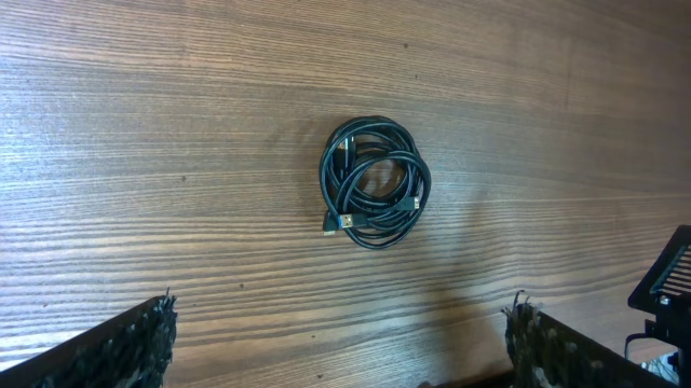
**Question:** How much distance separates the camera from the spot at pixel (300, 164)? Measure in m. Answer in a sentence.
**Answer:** That's 0.338 m.

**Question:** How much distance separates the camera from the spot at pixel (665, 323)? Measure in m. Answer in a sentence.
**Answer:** That's 0.278 m.

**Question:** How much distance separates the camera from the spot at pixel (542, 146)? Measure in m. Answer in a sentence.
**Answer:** That's 0.463 m.

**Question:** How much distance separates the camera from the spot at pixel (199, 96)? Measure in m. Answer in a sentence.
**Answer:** That's 0.300 m.

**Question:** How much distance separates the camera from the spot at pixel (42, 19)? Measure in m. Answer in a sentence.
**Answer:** That's 0.257 m.

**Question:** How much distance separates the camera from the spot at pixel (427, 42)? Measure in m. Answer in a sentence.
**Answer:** That's 0.384 m.

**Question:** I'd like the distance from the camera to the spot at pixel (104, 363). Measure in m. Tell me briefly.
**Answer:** 0.068 m or so.

